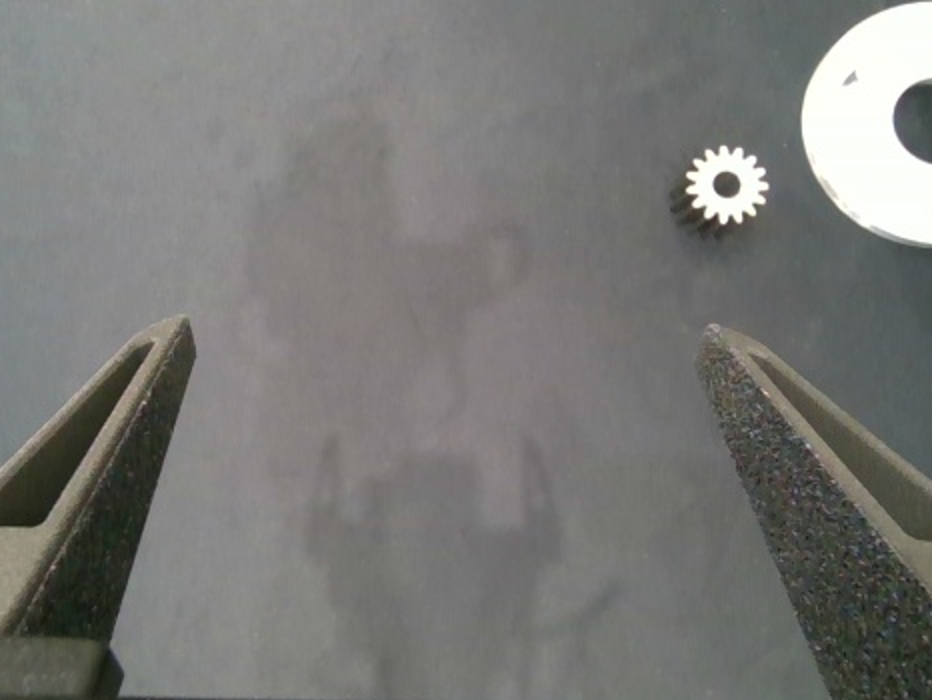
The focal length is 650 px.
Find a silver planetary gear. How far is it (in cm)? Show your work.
Location: (723, 197)
Edge pixels: (700, 231), (744, 154)
Size in the image = sqrt((744 - 700)^2 + (231 - 154)^2) = 89 px
Physical size ≈ 4.4 cm
Depth = focal length * physical size / size in the image = 650 * 4.4 / 89 = 32.1 cm
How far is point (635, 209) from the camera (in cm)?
36.2
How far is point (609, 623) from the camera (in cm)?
34.0
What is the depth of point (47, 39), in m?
0.385
